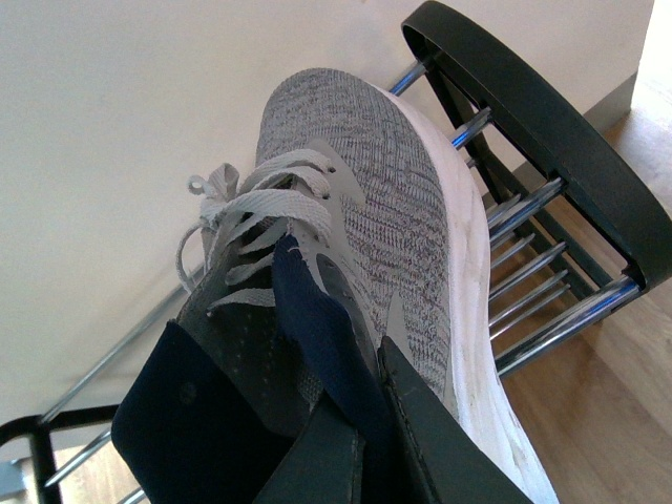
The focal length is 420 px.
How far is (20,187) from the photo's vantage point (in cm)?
25.1

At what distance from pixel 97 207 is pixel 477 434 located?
281mm

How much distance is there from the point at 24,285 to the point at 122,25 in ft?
0.687

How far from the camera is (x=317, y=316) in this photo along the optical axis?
0.259 ft

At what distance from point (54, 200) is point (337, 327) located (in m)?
0.268

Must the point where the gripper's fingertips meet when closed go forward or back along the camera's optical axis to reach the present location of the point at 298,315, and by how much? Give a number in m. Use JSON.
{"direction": "back", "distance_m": 0.020}

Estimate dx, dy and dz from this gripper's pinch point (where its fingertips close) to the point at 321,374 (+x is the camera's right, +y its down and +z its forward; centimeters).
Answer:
(-1.0, -0.1, -2.5)

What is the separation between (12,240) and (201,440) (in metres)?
0.262

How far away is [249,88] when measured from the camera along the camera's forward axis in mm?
275

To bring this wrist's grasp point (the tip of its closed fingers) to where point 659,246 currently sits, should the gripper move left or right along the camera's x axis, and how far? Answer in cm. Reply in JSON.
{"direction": "right", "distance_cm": 11.8}

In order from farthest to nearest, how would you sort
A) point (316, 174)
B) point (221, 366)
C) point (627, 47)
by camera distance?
point (627, 47)
point (316, 174)
point (221, 366)

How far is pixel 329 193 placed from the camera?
135 mm

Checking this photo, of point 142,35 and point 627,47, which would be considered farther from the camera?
point 627,47

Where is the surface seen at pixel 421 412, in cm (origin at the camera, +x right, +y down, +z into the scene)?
(1.5, 2.7, 7.1)

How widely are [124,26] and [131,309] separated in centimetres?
25.8

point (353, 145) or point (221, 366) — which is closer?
point (221, 366)

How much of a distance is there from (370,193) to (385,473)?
0.297ft

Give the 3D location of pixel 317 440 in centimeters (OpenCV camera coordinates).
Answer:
(-0.3, 2.9, 6.5)

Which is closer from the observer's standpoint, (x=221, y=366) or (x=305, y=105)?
(x=221, y=366)

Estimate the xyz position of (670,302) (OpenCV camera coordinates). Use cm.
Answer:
(46.4, 6.4, 57.5)

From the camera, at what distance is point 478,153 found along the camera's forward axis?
40.1 centimetres

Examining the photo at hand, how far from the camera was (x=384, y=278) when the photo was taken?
127 mm

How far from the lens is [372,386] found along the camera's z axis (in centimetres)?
7.4

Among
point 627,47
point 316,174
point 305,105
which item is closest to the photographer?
point 316,174

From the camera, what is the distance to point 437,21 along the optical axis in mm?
200

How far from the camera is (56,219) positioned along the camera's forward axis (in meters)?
0.280

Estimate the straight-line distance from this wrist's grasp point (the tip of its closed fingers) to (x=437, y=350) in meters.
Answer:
0.030
